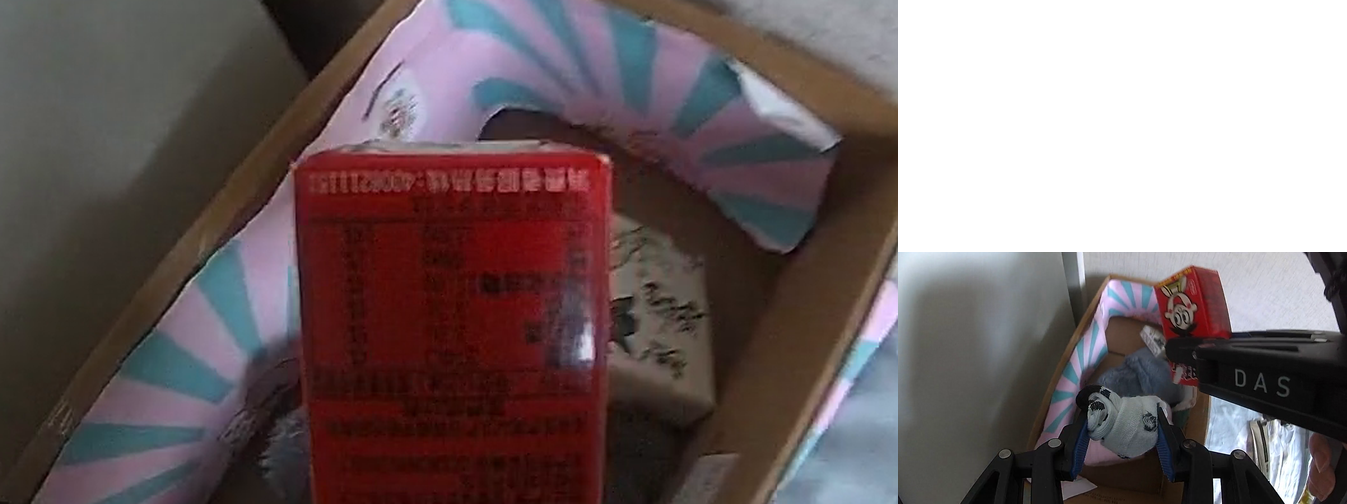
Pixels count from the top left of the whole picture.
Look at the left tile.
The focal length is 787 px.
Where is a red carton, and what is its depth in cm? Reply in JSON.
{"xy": [452, 430], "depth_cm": 8.1}
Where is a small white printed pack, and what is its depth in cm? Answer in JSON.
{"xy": [662, 328], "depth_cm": 24.7}
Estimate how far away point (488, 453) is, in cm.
8.1
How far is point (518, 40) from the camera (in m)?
0.27
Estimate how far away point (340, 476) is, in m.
0.08
